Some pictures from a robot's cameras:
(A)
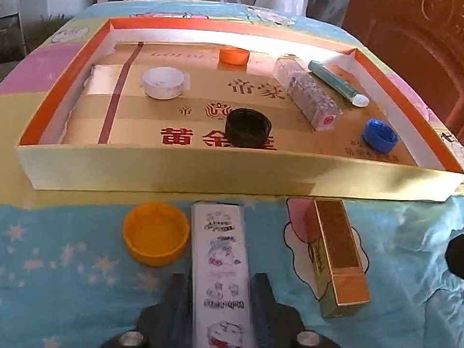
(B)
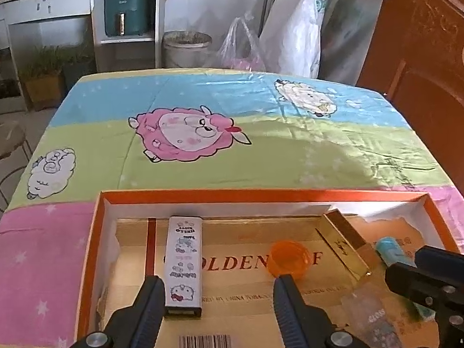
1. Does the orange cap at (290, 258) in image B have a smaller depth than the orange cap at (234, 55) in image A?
yes
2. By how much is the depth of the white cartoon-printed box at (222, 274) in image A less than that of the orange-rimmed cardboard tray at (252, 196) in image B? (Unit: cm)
9.9 centimetres
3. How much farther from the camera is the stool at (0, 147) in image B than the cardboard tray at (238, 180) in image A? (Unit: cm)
67.6 centimetres
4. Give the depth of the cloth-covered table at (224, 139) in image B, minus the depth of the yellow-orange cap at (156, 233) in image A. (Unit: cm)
17.9 centimetres
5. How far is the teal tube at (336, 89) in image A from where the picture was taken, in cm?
25.7 centimetres
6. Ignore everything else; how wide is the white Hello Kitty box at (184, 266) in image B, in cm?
2.5 centimetres
